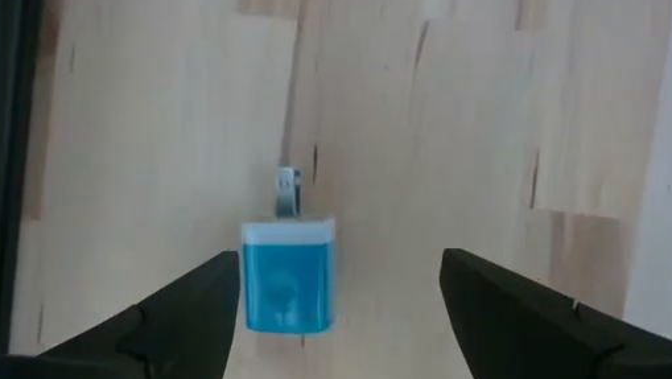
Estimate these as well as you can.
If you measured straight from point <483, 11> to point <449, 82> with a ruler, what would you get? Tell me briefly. A straight line from point <483, 11> to point <449, 82> would be 1.1 inches long.
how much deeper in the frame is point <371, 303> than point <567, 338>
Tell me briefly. Taking point <567, 338> as the reference, point <371, 303> is farther away by 3.7 inches.
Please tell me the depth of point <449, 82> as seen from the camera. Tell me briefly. Looking through the camera, point <449, 82> is about 6.2 inches away.
